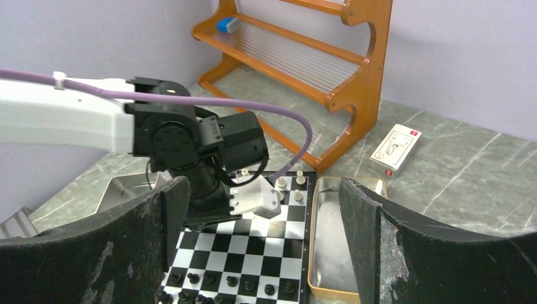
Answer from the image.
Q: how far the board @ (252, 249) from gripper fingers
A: ~35.0 centimetres
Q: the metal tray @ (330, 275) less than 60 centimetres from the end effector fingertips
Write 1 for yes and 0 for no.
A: 1
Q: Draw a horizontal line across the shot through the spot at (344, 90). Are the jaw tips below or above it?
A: below
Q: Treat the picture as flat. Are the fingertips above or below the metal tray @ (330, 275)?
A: above
